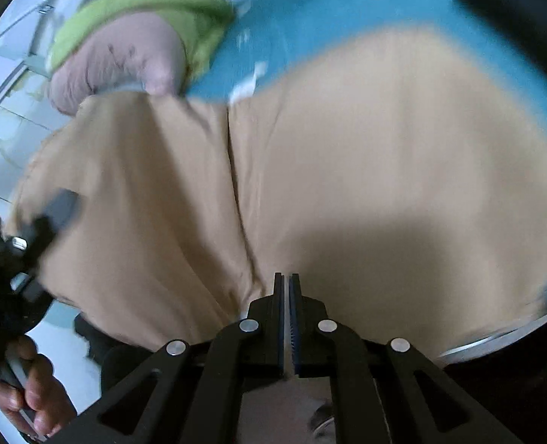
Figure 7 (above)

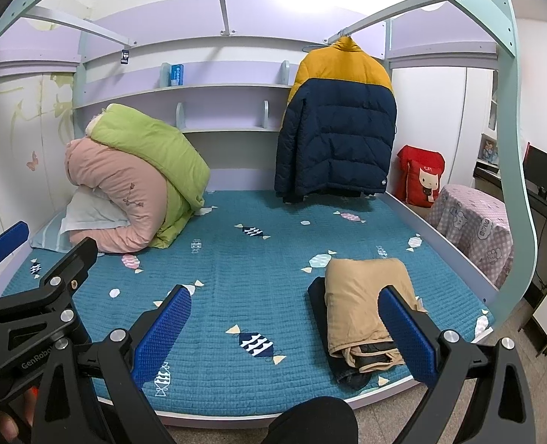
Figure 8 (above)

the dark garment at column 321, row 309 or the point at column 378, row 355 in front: the point at column 378, row 355
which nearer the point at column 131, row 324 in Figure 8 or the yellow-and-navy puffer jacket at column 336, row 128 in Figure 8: the point at column 131, row 324 in Figure 8
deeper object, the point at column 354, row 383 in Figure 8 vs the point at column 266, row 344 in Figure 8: the point at column 266, row 344 in Figure 8
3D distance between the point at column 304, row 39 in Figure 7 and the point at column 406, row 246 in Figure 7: 33 cm
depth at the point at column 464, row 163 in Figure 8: 142 cm
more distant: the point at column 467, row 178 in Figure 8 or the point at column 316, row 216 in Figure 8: the point at column 467, row 178 in Figure 8
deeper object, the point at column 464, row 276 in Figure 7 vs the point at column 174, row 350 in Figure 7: the point at column 464, row 276 in Figure 7
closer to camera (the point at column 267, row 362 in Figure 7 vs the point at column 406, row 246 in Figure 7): the point at column 267, row 362 in Figure 7
